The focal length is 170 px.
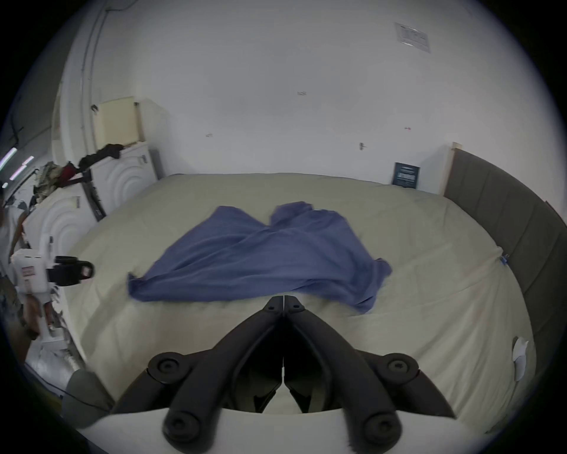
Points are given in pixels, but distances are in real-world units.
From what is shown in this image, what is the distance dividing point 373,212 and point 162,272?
66.5 centimetres

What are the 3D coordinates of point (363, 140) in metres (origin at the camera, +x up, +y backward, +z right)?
(0.484, -0.793, 0.447)

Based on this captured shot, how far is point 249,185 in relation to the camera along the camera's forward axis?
791 millimetres

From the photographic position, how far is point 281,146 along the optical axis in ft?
3.039

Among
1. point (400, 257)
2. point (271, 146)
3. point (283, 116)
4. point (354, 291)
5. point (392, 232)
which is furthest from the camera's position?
point (271, 146)

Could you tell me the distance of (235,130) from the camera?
3.034 feet

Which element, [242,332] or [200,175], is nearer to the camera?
[242,332]

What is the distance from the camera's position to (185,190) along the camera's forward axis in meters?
0.803

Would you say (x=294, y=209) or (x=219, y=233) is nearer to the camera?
(x=219, y=233)

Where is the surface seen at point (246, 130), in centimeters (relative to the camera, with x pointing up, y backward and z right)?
(60.1, -91.3, -23.0)

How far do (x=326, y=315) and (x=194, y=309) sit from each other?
0.822 ft

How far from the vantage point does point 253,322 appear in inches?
3.05

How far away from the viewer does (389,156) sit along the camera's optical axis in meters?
0.792

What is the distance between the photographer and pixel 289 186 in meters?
0.759

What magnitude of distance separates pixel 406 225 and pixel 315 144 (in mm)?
662

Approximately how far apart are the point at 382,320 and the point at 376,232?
27.3 centimetres

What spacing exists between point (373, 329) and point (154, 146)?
1.843 metres

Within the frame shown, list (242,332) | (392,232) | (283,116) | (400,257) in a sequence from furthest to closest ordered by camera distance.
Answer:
(283,116) → (392,232) → (400,257) → (242,332)

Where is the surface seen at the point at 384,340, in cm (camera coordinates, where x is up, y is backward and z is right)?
(-19.2, -20.7, 17.2)

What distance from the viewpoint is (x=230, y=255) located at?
37.2 centimetres

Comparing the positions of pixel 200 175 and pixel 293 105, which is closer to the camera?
pixel 293 105

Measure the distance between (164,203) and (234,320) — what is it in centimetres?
70.9

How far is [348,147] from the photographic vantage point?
84.0cm
